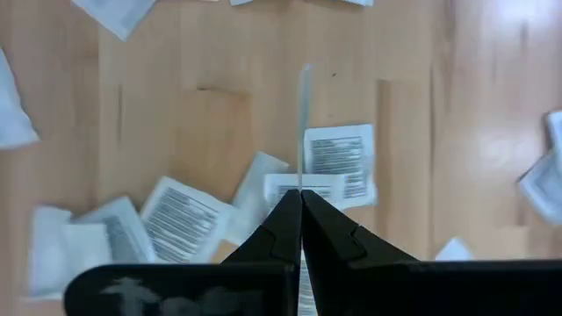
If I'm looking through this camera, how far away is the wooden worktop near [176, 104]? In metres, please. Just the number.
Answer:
0.173
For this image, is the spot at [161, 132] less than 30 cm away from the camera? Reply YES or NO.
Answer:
YES
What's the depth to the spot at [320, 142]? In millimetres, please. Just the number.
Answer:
190
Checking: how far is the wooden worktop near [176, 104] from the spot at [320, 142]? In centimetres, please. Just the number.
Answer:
9.4
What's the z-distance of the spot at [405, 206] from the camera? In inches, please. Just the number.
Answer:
8.1
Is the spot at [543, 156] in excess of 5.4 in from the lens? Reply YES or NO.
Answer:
YES
